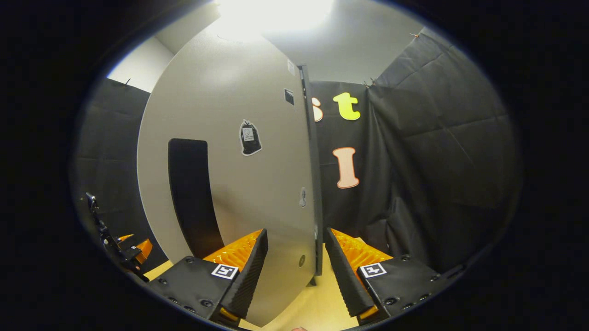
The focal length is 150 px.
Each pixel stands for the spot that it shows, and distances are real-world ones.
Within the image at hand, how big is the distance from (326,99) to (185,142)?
0.994m

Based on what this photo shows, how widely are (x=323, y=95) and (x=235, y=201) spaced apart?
100.5 cm

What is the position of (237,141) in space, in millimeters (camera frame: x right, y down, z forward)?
(-71, -37, 165)

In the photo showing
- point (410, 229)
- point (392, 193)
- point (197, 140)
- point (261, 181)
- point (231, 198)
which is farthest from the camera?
point (392, 193)

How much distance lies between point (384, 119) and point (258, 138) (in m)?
0.915

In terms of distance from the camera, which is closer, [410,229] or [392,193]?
[410,229]

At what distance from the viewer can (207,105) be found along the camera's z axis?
0.124 meters

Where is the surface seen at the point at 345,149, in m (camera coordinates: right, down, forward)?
(0.319, -0.138, 0.884)

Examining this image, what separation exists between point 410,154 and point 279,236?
776mm

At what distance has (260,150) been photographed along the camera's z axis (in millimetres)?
203

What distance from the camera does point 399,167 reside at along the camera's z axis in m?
0.718

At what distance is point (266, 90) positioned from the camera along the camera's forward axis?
0.713 ft

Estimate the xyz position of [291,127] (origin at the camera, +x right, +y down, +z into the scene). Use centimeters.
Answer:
(-0.8, -9.6, 28.5)

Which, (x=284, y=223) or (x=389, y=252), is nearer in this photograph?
(x=284, y=223)

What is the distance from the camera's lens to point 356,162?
882 millimetres

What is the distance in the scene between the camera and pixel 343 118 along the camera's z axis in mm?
894

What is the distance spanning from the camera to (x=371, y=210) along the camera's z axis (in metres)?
0.851

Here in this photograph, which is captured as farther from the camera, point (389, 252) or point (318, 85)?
point (318, 85)

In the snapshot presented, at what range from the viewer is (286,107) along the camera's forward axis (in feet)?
0.902

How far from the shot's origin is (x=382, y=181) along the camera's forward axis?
0.829 meters

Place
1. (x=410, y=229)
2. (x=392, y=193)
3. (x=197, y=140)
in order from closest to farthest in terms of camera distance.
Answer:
(x=197, y=140), (x=410, y=229), (x=392, y=193)

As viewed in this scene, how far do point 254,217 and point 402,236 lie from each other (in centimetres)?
91.9

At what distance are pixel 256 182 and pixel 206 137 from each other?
0.310 ft
